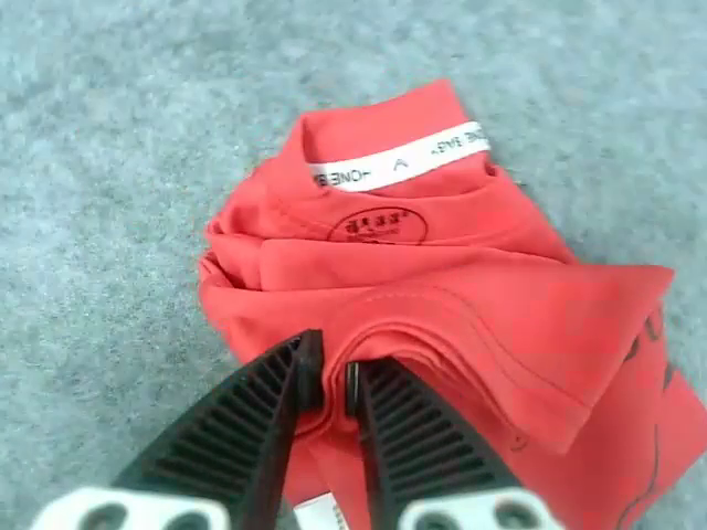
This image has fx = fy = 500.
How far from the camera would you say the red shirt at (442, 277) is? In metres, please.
Around 0.136 metres.
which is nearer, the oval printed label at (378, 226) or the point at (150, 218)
That would be the oval printed label at (378, 226).
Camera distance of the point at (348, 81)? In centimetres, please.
I'd say 17.9 centimetres.
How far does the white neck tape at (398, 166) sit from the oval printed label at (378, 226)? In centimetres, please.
I get 2.0 centimetres.
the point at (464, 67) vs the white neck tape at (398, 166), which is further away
It would be the point at (464, 67).
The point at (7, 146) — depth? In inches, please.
It's roughly 6.7 inches from the lens.
